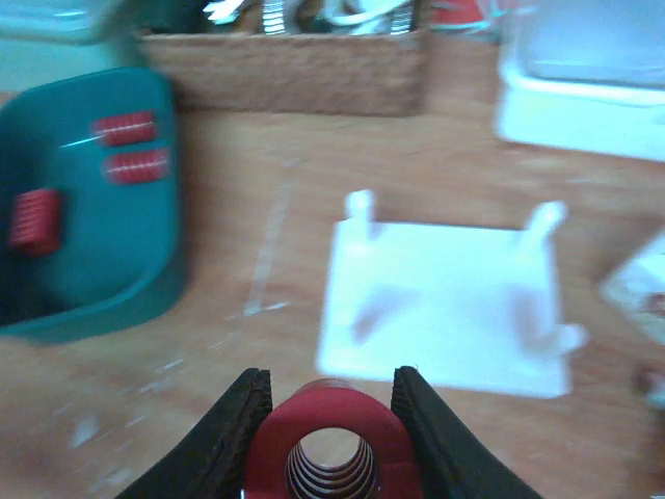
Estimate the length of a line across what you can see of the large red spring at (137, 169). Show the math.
Physical span ≈ 2.8 cm
Edges: (135, 151), (139, 182)
Span in the image = √((139 − 135)² + (182 − 151)²) = 31 px
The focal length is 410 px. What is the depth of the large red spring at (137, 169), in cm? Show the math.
Distance from the camera = focal length × physical span ÷ span in the image = 410 × 2.8 ÷ 31 = 37.0 cm
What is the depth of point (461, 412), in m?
0.266
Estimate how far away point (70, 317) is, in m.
0.251
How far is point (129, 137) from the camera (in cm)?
39.6
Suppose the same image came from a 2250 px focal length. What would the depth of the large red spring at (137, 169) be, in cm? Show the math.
Distance from the camera = focal length × physical span ÷ span in the image = 2250 × 2.8 ÷ 31 = 203.2 cm
